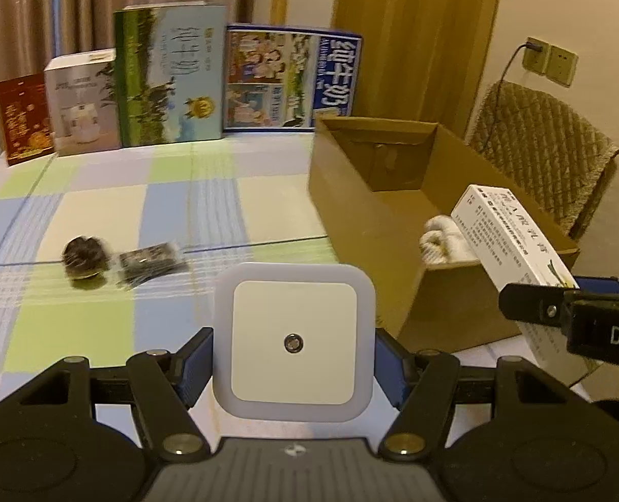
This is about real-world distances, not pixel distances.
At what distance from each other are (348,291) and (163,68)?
61.9cm

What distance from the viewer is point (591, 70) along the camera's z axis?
2.057ft

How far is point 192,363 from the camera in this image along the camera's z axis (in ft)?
0.37

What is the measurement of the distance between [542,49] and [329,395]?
1.02 metres

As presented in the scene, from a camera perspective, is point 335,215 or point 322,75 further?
point 322,75

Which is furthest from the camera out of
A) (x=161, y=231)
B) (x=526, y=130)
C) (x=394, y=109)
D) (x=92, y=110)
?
(x=394, y=109)

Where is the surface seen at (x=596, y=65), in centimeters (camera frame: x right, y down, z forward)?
(67.0, -41.9, 60.8)

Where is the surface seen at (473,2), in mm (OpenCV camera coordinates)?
(456, -672, 800)

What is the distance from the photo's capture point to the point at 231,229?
0.51m

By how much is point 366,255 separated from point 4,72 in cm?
166.3

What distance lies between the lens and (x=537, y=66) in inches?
30.41

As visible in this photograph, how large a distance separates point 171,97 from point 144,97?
5.0 centimetres

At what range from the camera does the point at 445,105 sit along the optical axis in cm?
99.9

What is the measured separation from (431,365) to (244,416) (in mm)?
77

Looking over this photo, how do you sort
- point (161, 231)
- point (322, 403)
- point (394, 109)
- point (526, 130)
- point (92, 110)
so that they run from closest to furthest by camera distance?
point (322, 403) → point (161, 231) → point (92, 110) → point (526, 130) → point (394, 109)

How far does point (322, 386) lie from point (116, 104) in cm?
66.0

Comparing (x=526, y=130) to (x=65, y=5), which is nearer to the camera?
(x=526, y=130)

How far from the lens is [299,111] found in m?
0.76

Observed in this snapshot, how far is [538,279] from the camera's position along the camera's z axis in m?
0.17

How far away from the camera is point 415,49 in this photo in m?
0.85

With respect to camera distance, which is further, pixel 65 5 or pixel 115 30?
pixel 65 5

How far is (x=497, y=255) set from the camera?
19.3 cm

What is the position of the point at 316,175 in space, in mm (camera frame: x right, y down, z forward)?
(10, -109, 540)
